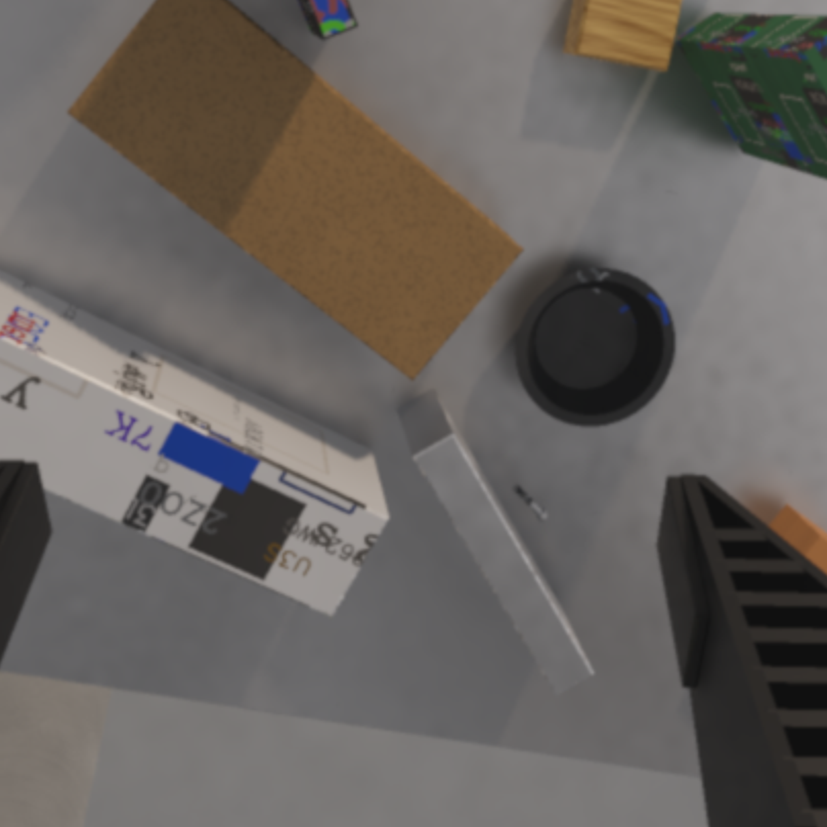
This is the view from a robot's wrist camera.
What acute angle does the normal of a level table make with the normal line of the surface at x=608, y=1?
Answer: 0 degrees.
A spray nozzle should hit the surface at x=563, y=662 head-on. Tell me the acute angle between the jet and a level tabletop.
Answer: 90 degrees.
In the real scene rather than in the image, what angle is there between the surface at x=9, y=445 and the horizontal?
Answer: 0 degrees.
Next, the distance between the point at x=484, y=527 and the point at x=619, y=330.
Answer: 9.6 centimeters.
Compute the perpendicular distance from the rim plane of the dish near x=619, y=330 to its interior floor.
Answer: 1.4 centimeters.
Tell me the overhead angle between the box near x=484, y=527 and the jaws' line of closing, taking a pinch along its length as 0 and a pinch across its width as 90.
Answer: 60 degrees.
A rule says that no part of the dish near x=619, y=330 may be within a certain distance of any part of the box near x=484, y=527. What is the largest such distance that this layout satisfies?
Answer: 3.0 centimeters.
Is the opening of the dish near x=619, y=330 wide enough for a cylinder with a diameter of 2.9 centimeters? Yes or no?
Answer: Yes.
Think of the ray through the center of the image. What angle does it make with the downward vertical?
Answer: 20 degrees.
